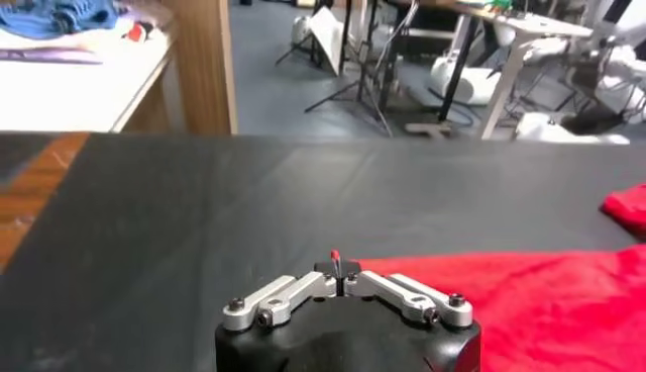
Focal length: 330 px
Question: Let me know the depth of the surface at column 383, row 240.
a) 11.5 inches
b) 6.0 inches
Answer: a

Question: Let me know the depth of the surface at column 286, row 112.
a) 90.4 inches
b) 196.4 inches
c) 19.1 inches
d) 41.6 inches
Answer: a

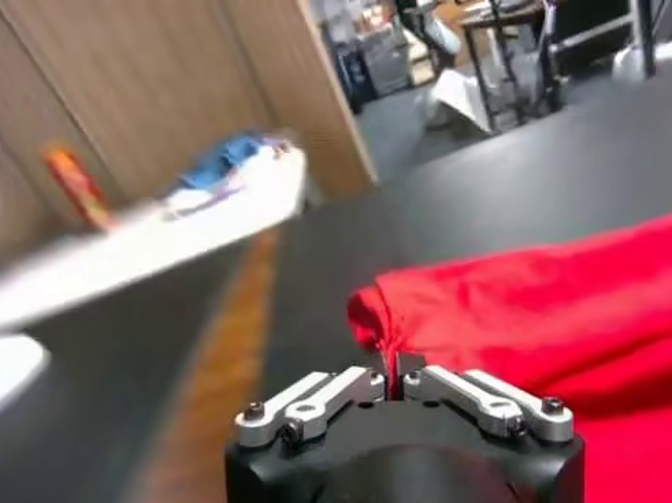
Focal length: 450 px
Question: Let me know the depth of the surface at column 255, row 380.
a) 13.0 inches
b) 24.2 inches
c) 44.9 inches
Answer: a

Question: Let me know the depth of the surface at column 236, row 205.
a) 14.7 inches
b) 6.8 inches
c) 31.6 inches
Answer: c

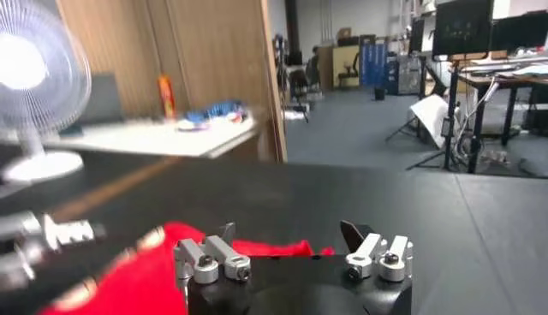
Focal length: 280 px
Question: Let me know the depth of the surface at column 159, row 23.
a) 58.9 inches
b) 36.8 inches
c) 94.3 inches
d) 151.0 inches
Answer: a

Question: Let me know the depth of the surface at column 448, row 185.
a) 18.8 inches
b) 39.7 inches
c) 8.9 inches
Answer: a

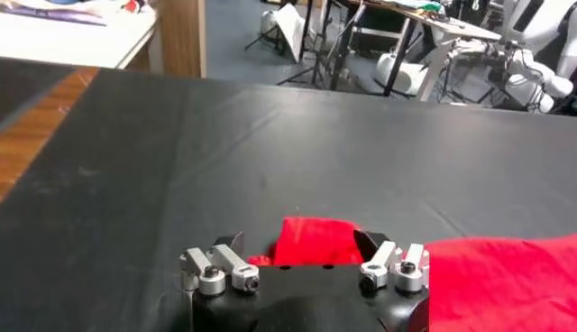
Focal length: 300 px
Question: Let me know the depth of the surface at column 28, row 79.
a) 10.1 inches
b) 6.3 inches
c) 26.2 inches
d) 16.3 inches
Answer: d

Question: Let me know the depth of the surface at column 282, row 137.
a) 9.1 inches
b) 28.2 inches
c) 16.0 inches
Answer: c

